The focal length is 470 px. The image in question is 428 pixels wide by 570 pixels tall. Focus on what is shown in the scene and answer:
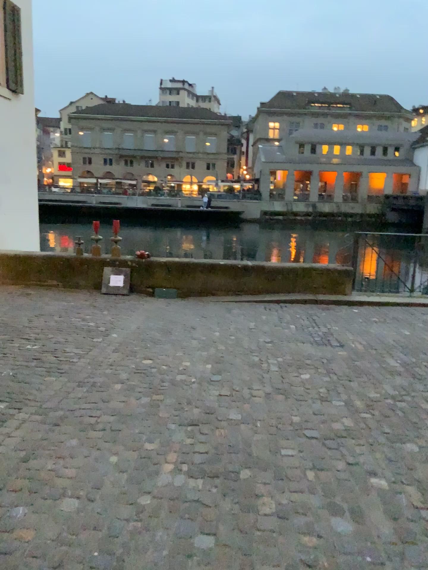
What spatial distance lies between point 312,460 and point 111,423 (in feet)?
4.13

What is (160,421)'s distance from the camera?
305 cm

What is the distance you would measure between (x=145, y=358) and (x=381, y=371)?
2.13 metres

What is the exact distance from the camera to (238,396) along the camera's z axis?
3.51 meters

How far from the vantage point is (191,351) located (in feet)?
15.2

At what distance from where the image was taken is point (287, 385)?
12.4ft

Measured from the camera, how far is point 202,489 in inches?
89.8

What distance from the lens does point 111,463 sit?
8.27 ft

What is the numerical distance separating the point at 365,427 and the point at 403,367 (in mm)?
1466

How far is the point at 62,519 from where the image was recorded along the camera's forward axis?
204 cm

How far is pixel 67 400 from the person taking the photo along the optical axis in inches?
132

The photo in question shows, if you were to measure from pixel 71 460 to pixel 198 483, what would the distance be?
71 cm

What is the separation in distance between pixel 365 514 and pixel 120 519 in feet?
3.60

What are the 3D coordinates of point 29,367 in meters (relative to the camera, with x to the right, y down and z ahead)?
(-1.58, 0.76, 4.05)

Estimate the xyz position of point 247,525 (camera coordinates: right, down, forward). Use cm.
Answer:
(15, 106, 203)

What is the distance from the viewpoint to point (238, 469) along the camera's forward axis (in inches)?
97.6

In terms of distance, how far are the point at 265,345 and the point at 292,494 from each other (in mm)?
2627

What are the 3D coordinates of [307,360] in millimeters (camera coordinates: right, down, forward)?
(884, 768, 4410)
